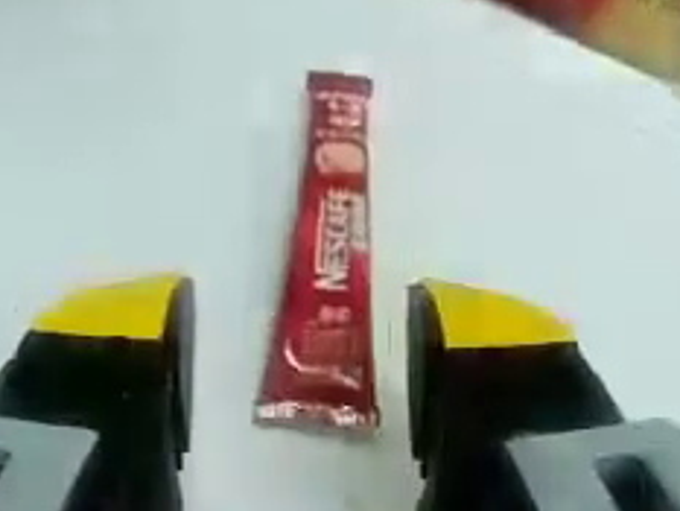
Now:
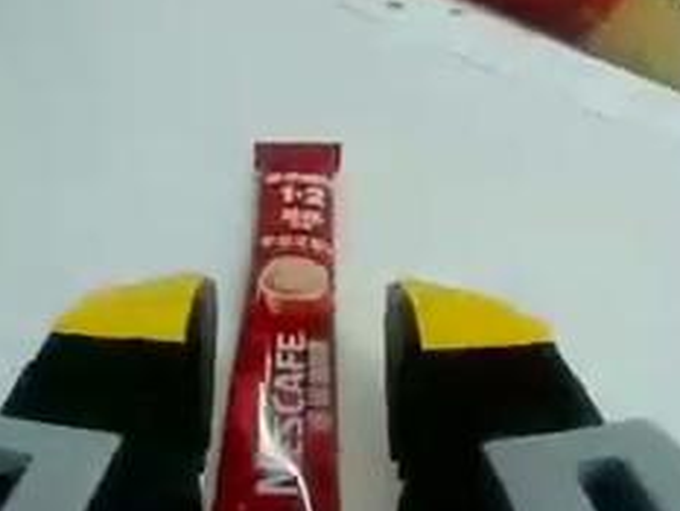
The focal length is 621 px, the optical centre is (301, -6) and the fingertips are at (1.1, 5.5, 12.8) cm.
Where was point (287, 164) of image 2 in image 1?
[331, 87]
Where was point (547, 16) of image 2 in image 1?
[548, 8]
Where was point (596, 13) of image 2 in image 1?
[590, 8]
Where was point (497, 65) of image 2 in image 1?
[503, 49]
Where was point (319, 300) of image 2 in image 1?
[360, 173]
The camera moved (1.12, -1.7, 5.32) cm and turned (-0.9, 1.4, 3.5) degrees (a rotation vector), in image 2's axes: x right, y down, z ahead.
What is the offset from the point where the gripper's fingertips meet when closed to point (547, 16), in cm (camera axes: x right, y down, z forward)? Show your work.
Same point in image 1: (548, 8)
Lens distortion: significant, but it mostly cancels in the depth
With the camera's turn undone = (548, 8) rotated by (0.9, -1.4, -3.5) degrees = (531, -16)
Shift in y = -16 - 16 = -32 px
Pixels from centre = -16 - (-6) = -10 px
Depth = (focal length · move down - pixels from centre · move ahead) / shift = (621 · (-1.7) - (-10) · 5.32) / (-32) = (-1055.7 - (-53.2)) / (-32) = -1002.5 / (-32) = 31.3 cm
Right of the camera ≈ 13.1 cm
Down from the camera ≈ 1.2 cm
From the fingertips = (right, down, depth) - fingertips = (13.1, 1.2, 31.3) - (1.1, 5.5, 12.8) = (12.0, -4.3, 18.5) cm
Is that point where the fingertips would close? no
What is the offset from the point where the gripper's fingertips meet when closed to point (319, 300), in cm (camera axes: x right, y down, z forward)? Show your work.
Same point in image 1: (360, 173)
Lens distortion: too large to triangulate
Estimated depth ≈ 13.0 cm
Right of the camera ≈ 0.4 cm
Down from the camera ≈ 7.0 cm
From the fingertips = (right, down, depth) - fingertips = (0.4, 7.0, 13.0) - (1.1, 5.5, 12.8) = (-0.7, 1.5, 0.2) cm
Is that point where the fingertips would close? maybe
